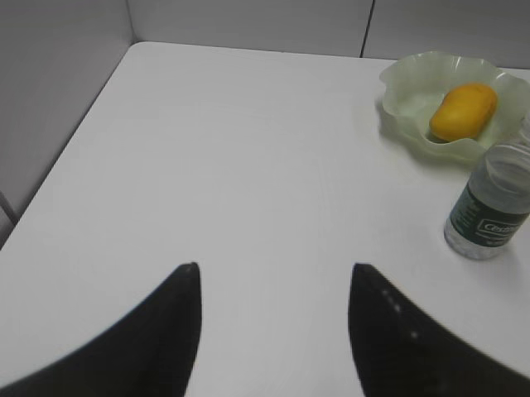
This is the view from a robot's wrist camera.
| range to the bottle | 370 mm |
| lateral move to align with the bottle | Right by 201 mm |
